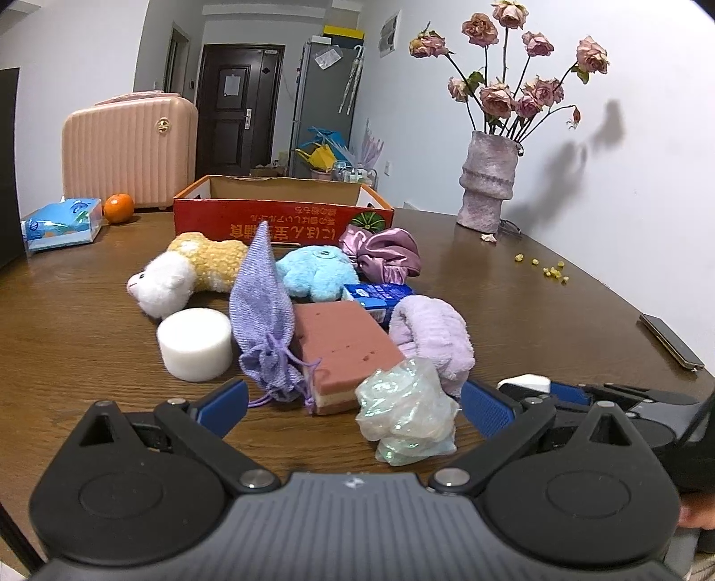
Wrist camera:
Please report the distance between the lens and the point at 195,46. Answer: 312.5 cm
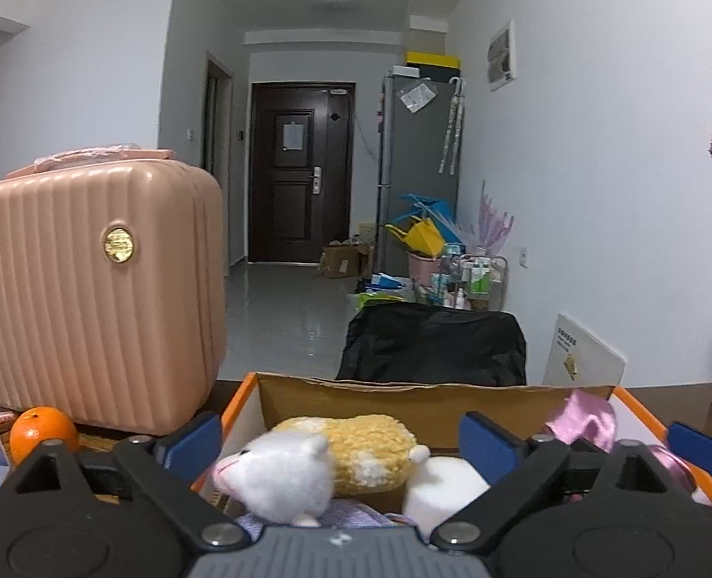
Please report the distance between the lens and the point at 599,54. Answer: 98.8 cm
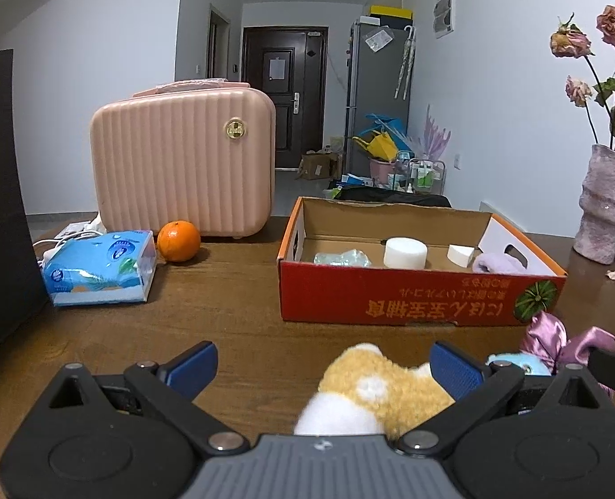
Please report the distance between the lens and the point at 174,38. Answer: 214.2 cm
